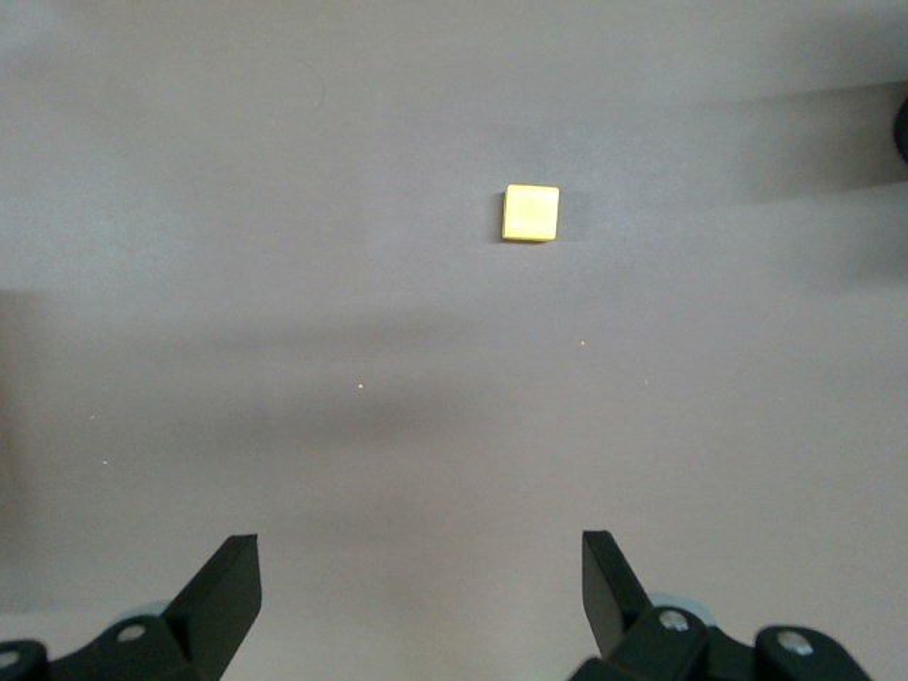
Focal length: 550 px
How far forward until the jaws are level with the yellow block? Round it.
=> 0.39 metres
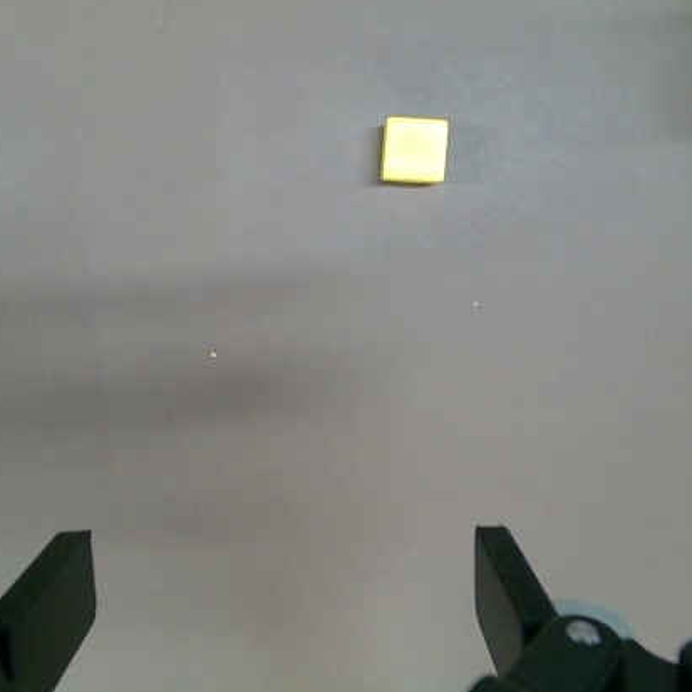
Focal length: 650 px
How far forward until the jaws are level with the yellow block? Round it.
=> 0.39 metres
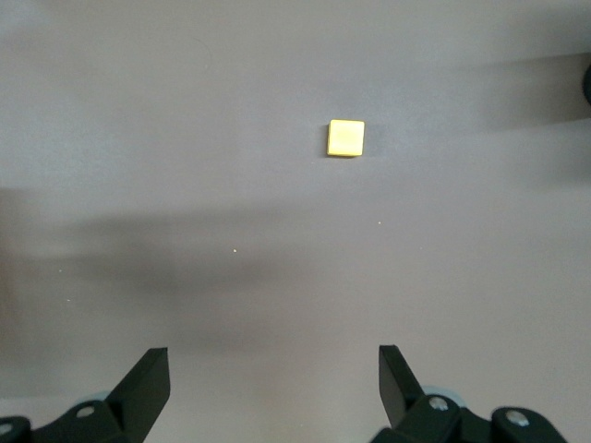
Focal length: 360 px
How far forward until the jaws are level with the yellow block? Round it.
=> 0.38 metres
